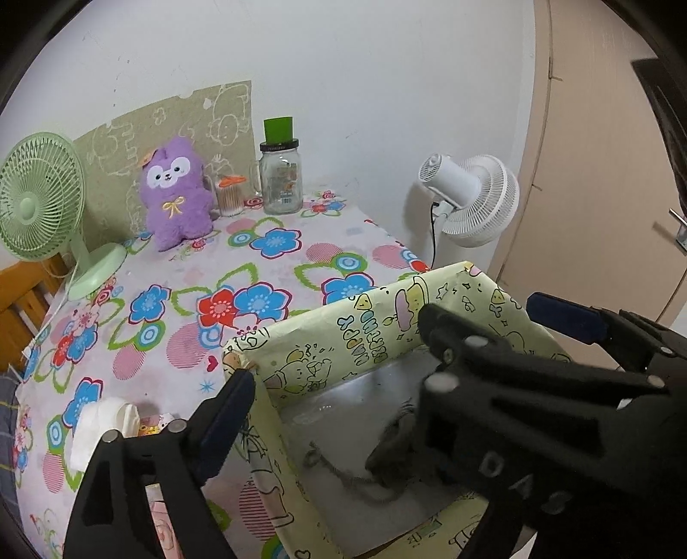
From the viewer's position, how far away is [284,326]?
14.8 centimetres

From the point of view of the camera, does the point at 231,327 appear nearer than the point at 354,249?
Yes

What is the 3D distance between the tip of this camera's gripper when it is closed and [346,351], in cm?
5.1

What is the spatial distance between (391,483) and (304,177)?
0.634 metres

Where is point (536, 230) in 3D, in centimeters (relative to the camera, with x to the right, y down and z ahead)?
(82.5, -30.5, 90.2)

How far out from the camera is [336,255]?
1.250ft

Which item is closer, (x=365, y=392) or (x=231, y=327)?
(x=365, y=392)

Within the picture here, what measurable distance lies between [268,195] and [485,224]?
515 mm

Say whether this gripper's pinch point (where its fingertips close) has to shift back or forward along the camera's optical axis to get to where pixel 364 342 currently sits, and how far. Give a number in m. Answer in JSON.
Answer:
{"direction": "forward", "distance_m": 0.056}

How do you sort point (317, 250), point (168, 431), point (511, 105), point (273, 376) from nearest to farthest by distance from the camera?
point (168, 431) < point (273, 376) < point (317, 250) < point (511, 105)

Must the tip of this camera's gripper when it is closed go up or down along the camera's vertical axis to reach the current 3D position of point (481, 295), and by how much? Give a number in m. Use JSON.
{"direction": "up", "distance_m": 0.039}

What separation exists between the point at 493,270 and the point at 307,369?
131.8cm

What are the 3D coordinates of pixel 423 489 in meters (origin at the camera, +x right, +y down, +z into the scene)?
(0.057, 0.138, 0.152)

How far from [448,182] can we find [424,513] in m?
0.670

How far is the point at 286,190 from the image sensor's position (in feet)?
1.483

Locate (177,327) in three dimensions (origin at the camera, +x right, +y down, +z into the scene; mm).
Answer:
(-204, 32, 272)

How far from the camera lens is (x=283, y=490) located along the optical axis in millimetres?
91

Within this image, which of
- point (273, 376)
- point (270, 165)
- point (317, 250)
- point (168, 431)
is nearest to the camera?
point (168, 431)

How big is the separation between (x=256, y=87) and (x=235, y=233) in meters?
0.334

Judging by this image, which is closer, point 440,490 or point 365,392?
point 440,490

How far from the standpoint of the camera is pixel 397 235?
0.869 m

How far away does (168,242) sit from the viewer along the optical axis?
1.292ft

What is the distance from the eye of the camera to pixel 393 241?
419mm

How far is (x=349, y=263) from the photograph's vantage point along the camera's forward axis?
366mm

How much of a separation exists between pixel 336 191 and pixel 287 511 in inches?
27.15

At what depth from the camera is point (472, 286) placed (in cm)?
20.1

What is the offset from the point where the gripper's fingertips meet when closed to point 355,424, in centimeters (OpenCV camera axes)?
(0.7, 6.4, 6.4)
